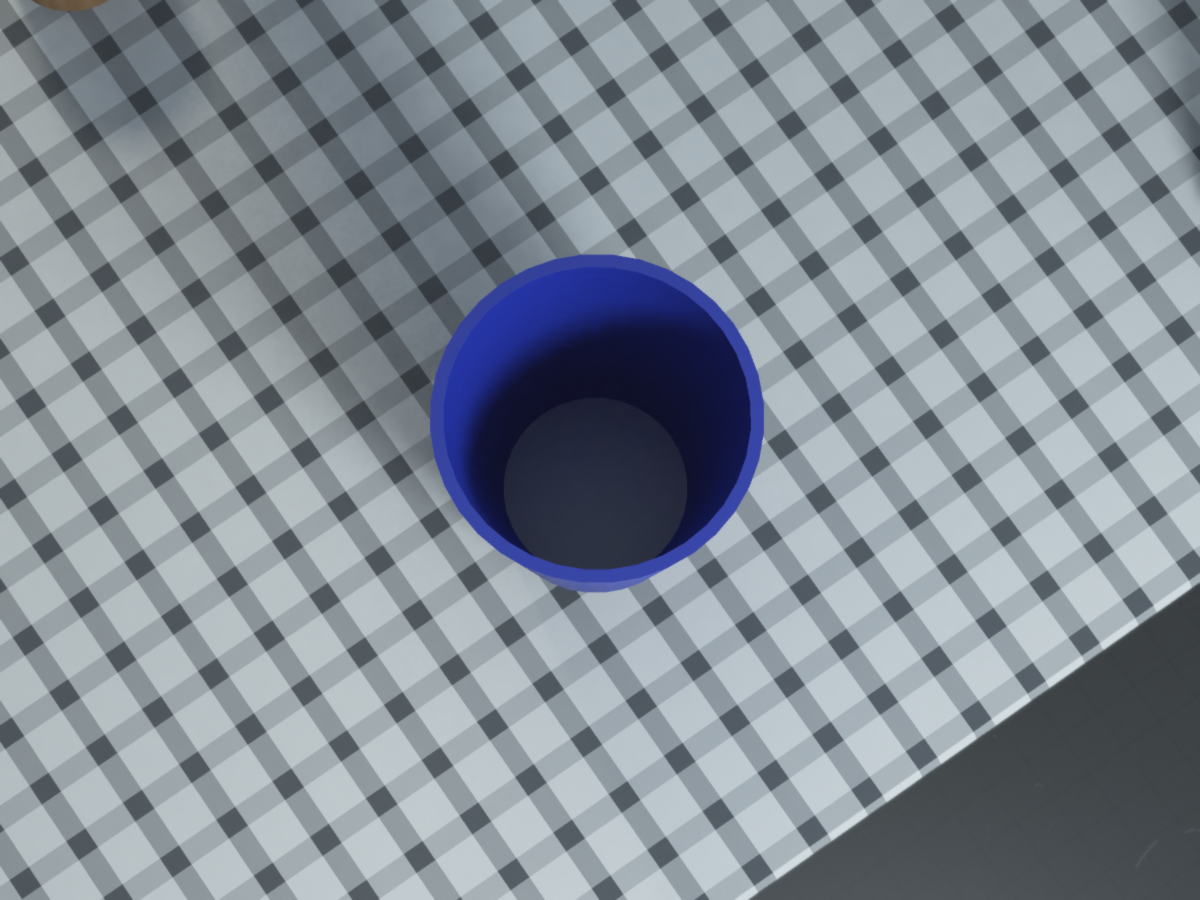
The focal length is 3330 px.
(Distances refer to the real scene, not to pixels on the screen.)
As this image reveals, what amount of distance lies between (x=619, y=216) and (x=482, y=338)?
4.34 inches

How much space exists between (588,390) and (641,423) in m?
0.017

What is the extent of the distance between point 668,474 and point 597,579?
0.109 metres

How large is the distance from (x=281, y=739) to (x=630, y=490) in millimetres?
108

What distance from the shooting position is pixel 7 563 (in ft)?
2.773

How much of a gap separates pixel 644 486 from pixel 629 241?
65 millimetres

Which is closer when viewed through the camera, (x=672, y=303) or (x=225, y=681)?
(x=672, y=303)

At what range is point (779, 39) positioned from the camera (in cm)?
87.0

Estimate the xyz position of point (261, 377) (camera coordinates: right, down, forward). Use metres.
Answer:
(-0.087, -0.019, 0.854)

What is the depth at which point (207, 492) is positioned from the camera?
2.784ft

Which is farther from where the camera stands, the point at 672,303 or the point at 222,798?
the point at 222,798

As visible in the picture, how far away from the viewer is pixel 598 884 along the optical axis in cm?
83.2

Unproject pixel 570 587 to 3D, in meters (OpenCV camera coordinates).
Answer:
(-0.007, 0.034, 0.815)

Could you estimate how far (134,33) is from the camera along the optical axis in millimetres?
869

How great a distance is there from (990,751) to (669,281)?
39.72 inches

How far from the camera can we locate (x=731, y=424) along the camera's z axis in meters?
0.774

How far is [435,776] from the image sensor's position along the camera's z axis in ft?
2.744

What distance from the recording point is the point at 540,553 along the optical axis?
842mm

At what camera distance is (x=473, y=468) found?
790 mm

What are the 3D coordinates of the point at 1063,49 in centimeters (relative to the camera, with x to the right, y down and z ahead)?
(12.1, -10.5, 87.0)
